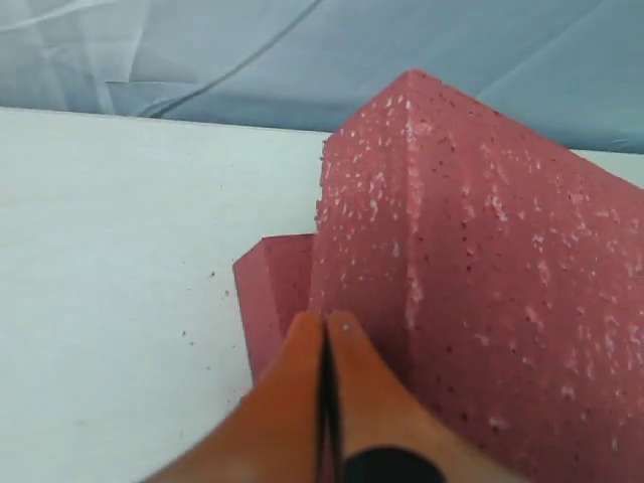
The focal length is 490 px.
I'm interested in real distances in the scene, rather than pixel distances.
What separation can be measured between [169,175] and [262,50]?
83 millimetres

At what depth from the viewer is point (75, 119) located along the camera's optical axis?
251mm

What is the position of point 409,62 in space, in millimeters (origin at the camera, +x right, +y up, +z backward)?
(53, 94, -300)

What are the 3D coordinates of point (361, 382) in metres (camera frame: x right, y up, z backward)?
(0.007, -0.027, -0.083)

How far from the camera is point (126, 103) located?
0.277m

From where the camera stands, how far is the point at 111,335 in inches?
8.94

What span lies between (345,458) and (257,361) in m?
0.177

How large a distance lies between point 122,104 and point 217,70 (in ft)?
0.183

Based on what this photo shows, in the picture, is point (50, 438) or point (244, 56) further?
point (244, 56)

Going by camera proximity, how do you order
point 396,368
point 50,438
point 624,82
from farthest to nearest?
1. point 624,82
2. point 50,438
3. point 396,368

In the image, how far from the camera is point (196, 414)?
233 millimetres

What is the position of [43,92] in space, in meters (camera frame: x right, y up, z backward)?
(-0.141, 0.065, -0.255)

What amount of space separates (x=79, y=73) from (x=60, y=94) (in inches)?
0.59

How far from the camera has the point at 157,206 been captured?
0.840ft

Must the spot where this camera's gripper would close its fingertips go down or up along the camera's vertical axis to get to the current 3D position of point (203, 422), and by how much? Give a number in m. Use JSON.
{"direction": "down", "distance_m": 0.063}

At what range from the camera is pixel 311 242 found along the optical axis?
23.2 cm

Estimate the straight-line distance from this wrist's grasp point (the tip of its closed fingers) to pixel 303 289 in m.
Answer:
0.104

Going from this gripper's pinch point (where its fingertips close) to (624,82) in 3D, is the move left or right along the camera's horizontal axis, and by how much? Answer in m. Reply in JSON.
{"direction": "right", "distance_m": 0.227}

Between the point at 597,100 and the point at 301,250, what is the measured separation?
30.8cm

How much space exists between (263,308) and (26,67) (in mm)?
166

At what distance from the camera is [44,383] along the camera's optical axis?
0.210 m

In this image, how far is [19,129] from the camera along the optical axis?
0.780 feet

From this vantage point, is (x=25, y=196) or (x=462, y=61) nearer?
(x=25, y=196)

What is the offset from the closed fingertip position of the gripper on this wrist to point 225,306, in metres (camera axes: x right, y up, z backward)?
(-0.051, -0.013, -0.136)

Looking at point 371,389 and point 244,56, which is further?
point 244,56

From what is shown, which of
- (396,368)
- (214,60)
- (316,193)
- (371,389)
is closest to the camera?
(371,389)

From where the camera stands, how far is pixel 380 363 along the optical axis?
9.0 cm
